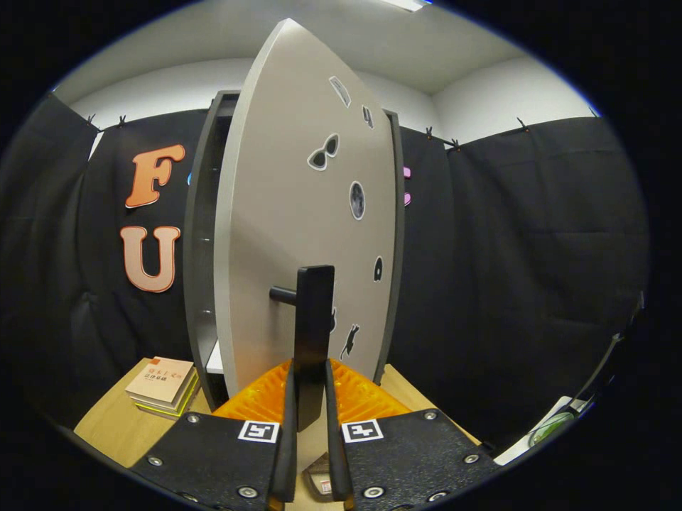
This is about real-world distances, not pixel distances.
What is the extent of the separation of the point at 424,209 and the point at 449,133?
1.27 m

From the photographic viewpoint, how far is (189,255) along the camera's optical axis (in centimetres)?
32.8

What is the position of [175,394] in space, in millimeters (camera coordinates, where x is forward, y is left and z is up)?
(395, 436, -436)

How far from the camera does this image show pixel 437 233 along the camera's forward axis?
113.2cm

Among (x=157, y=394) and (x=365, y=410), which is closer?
(x=365, y=410)

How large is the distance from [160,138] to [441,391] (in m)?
2.18

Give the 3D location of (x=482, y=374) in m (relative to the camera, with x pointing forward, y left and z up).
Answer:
(0.927, -0.800, -0.714)

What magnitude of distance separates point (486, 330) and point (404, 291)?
21.07 inches

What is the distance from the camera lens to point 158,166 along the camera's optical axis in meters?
0.70

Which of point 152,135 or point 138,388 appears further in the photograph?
point 152,135

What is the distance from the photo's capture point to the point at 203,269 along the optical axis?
15.57 inches

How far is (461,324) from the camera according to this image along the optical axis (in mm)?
1104

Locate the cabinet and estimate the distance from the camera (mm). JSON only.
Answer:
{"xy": [201, 270], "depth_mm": 386}

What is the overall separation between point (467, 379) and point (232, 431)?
1.41 meters

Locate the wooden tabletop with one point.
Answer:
[116, 426]

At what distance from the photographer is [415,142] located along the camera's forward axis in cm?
111.0

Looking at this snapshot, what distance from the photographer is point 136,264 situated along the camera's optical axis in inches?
27.13

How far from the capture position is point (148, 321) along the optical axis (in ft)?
2.32

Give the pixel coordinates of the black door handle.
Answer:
(313, 319)

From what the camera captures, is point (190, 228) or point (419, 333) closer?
point (190, 228)
